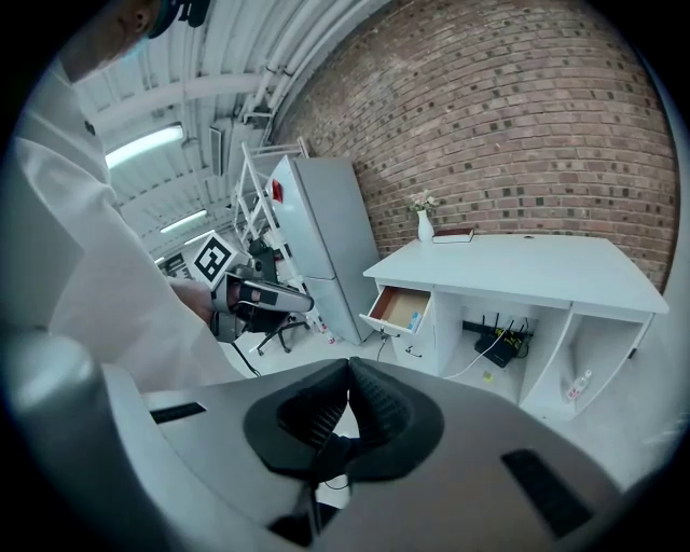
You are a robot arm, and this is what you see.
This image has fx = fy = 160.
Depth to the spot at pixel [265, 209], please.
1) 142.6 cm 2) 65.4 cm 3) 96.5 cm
1
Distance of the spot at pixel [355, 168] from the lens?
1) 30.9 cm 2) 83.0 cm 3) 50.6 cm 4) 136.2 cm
4
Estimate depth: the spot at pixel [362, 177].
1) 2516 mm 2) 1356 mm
2
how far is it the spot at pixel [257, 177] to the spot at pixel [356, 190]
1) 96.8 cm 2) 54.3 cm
1
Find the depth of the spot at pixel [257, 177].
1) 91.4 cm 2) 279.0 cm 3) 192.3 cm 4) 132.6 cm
4
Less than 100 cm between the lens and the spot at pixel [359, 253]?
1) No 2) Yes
1
